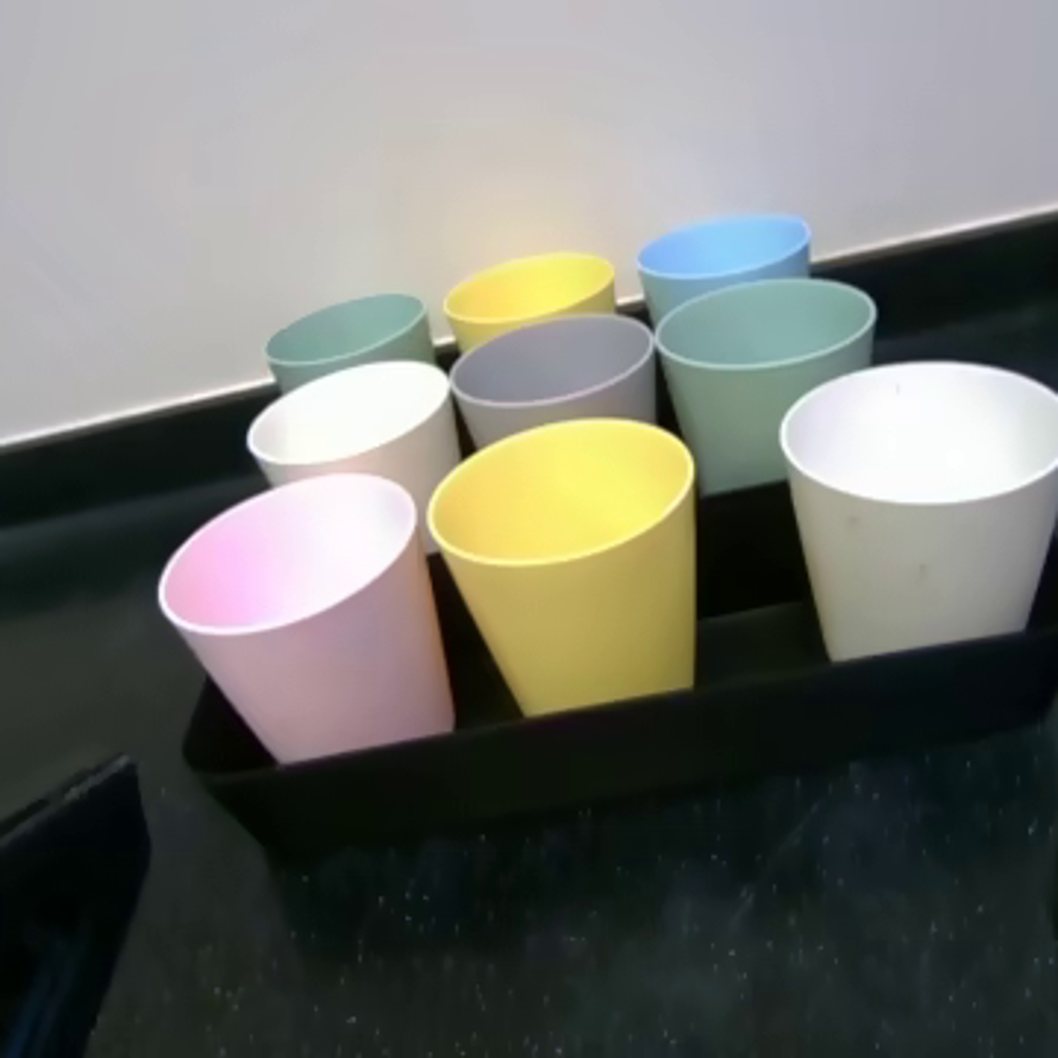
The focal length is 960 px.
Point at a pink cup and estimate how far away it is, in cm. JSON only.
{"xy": [295, 577], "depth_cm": 30.3}
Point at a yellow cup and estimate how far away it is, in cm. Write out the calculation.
Position in the image: (562, 524)
Endpoints: (549, 424), (596, 702)
Apparent span = √((596 − 549)² + (702 − 424)²) = 282 px
Actual span ≈ 8.9 cm
Distance = focal length × actual span ÷ apparent span = 960 × 8.9 ÷ 282 = 30.3 cm
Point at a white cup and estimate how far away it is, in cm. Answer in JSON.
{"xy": [930, 445], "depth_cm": 30.1}
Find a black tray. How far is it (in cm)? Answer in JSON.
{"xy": [786, 709], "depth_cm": 26.7}
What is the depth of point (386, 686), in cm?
26.7
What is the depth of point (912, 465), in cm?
30.4
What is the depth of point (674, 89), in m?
0.47
